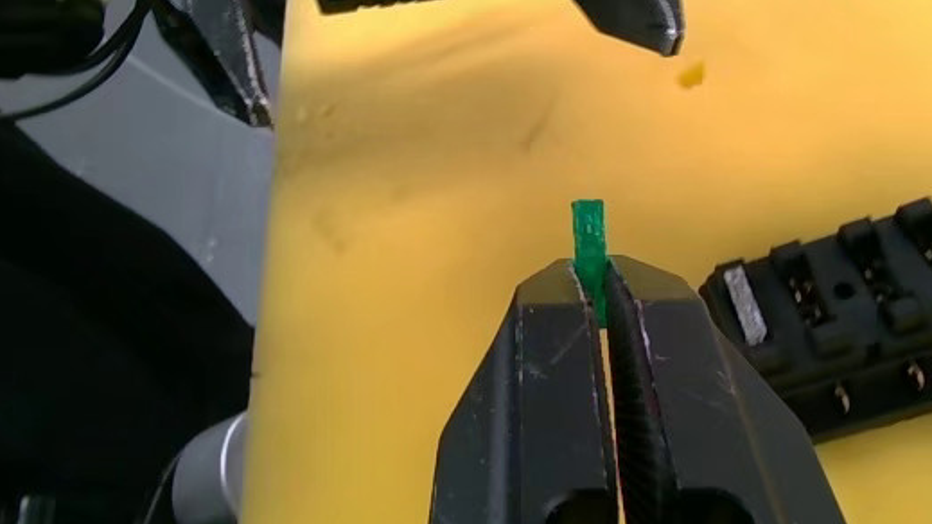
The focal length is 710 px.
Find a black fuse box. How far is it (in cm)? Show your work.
Pixel: (871, 325)
Opposite edges: (834, 235), (895, 421)
Span in pixels = √((895 − 834)² + (421 − 235)²) = 196 px
Real span ≈ 4.7 cm
Depth = focal length × real span ÷ span in pixels = 710 × 4.7 ÷ 196 = 17.0 cm
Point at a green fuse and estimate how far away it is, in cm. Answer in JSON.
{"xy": [591, 262], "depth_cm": 9.3}
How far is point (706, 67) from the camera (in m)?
0.264
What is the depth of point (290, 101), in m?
0.343
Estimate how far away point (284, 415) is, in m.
0.235
